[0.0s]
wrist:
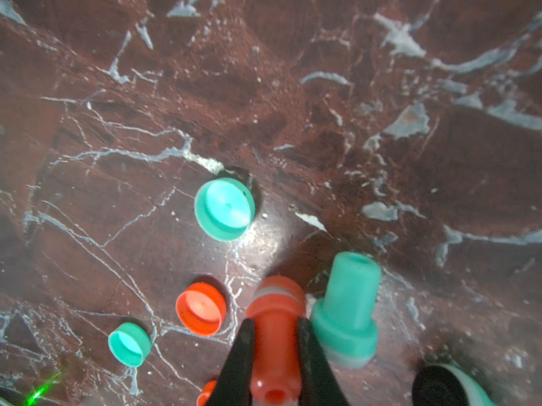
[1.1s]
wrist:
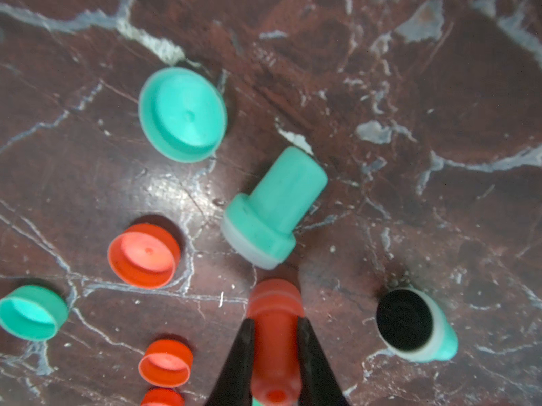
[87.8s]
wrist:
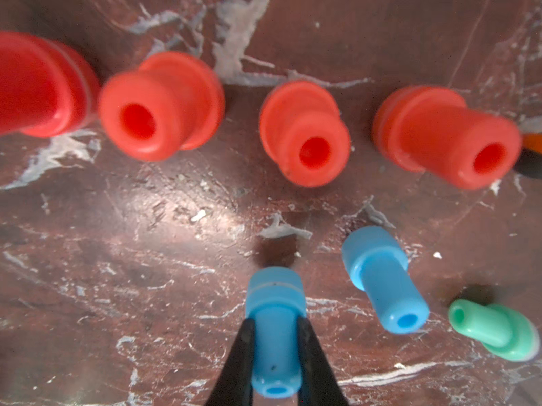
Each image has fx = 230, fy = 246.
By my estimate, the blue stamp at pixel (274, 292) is 9cm from the camera.
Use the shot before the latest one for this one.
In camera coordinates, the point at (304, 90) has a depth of 8cm.
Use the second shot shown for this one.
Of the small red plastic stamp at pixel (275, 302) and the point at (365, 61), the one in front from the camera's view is the point at (365, 61).
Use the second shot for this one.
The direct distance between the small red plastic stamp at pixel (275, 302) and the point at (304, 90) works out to 8cm.
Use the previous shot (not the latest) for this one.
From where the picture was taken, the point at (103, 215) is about 10cm away.
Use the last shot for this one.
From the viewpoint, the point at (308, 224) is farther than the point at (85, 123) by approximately 3cm.
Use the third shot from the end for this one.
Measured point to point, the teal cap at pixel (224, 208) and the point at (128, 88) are 7cm apart.
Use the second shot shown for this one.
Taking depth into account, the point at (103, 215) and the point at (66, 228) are 2cm apart.
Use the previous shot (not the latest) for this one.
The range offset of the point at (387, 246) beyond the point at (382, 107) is 2cm.
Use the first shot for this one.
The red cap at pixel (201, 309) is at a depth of 13cm.
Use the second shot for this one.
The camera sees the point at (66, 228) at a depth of 10cm.
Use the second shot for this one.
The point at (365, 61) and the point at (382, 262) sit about 8cm from each other.
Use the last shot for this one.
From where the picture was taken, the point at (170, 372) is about 16cm away.
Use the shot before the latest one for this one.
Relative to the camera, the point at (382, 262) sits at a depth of 10cm.
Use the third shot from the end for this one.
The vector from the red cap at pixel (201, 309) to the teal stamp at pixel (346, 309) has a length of 8cm.
